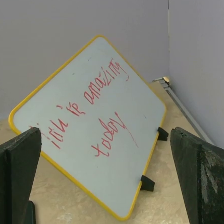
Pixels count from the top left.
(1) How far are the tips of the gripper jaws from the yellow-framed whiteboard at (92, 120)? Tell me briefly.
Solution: Straight-line range from the fingertips to the yellow-framed whiteboard at (92, 120): 28.2 cm.
